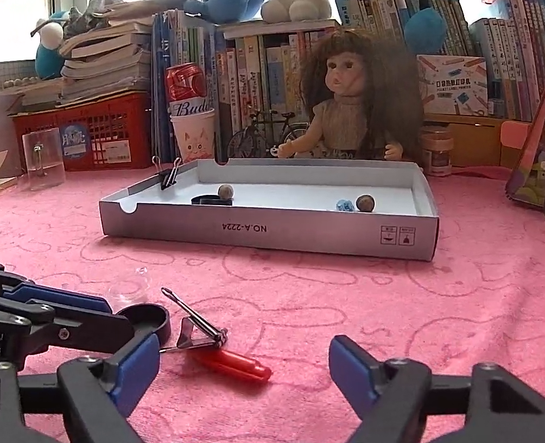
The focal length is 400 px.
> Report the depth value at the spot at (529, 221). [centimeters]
37.6 centimeters
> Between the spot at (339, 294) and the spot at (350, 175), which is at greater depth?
The spot at (350, 175)
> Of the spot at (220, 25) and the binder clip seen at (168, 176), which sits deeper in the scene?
The spot at (220, 25)
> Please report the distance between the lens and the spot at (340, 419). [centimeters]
15.4 centimeters
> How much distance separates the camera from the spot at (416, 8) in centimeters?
61.2 centimeters
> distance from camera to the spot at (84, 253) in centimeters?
33.4 centimeters
